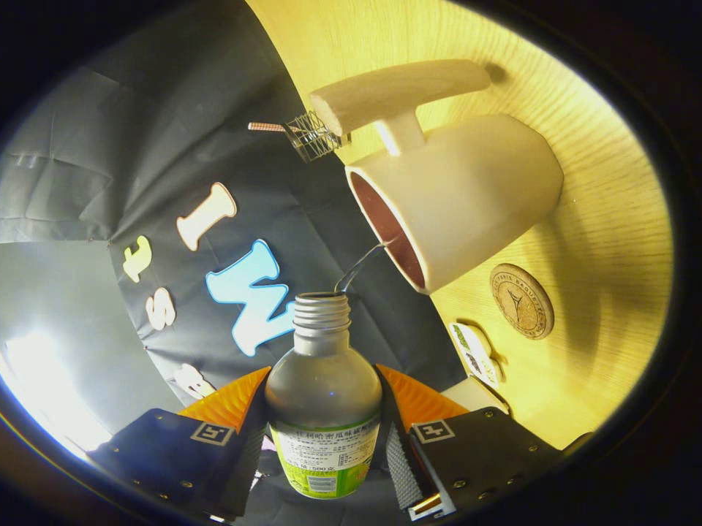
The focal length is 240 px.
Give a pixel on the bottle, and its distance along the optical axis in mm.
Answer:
(323, 395), 90 mm

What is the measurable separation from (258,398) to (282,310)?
1.976 ft

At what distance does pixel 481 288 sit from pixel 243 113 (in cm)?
91.1

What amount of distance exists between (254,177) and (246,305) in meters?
0.48

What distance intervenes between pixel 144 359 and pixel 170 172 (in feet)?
3.54

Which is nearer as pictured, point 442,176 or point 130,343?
point 442,176

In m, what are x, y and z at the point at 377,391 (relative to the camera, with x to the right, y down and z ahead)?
(0.015, 0.073, 0.103)

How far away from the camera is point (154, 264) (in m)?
0.77

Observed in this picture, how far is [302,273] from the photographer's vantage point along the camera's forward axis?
66.4 cm

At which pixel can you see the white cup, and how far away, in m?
[457,197], 0.083 m

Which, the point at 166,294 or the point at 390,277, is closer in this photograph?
the point at 390,277

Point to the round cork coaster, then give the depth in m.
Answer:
[521,301], 0.173 m

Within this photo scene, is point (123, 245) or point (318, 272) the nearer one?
point (318, 272)

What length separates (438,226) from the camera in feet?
0.28

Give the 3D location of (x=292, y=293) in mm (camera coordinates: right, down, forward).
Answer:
(-165, 99, 667)

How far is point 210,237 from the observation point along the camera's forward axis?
0.72 m

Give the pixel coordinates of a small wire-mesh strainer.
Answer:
(311, 134)

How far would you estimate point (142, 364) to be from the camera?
0.80 meters

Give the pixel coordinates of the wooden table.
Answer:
(611, 182)

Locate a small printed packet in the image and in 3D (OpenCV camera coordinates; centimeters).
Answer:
[475,351], at (20.6, 16.0, 32.7)

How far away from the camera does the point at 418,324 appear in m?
0.61

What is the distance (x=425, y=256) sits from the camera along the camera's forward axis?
88mm

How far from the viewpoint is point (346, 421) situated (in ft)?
0.28
